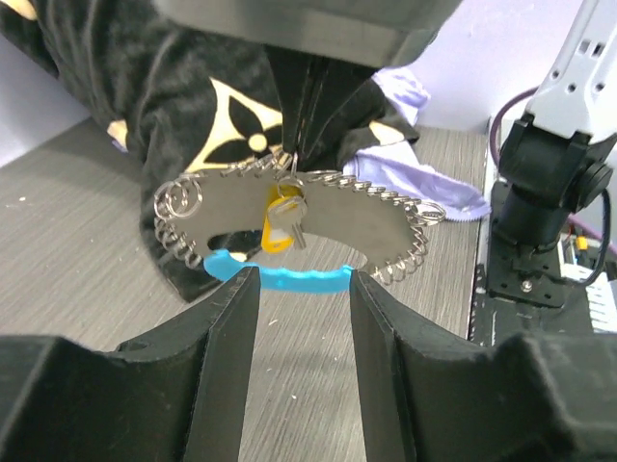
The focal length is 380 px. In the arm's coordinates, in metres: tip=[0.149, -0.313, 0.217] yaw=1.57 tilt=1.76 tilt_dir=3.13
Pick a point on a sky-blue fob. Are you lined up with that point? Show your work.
Sky-blue fob: pixel (290, 281)
Going straight down, the gripper lands at: (317, 461)
Offset right in the image ≈ -0.013 m
Offset up in the image ≈ 0.069 m
Image right, in the arm's axes = (cos(yaw), sin(yaw)) = (cos(1.57), sin(1.57)) = (0.001, 1.000)
Image up, in the arm's axes = (-sin(yaw), cos(yaw)) = (-1.000, 0.001)
Move = offset right × image right + offset up × image up = -0.013 × (0.001, 1.000) + 0.069 × (-1.000, 0.001) = (-0.069, -0.013) m
Goal = tip + move = (0.149, -0.313) + (-0.069, -0.013) = (0.080, -0.326) m
Distance to move = √((-0.069)² + (-0.013)²) = 0.070 m
Lined up (within 0.02 m)? 0.070 ≥ 0.02, so no
